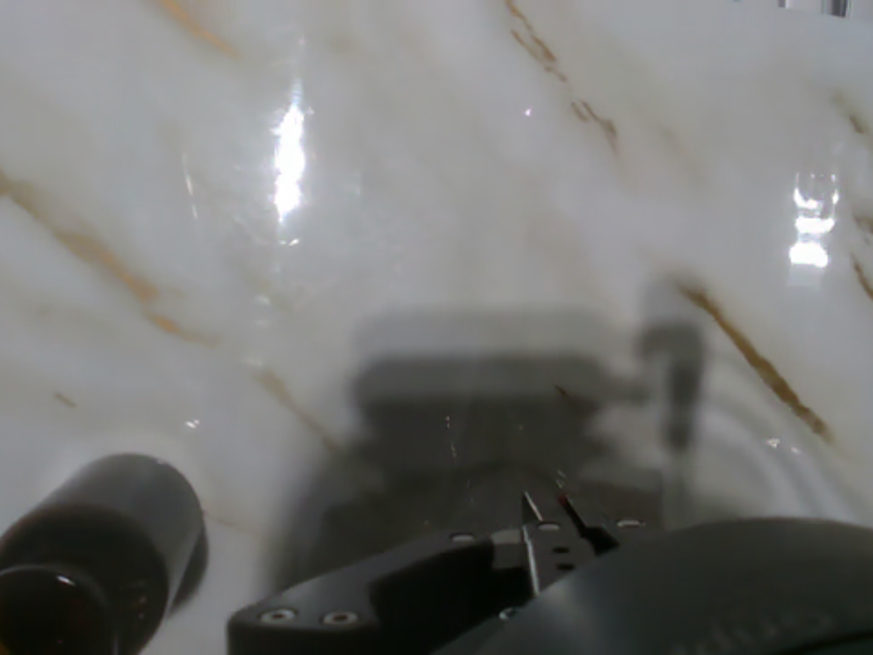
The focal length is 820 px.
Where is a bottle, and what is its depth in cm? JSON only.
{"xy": [75, 594], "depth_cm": 22.0}
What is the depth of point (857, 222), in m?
0.343
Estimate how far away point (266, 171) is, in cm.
31.5
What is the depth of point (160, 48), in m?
0.306
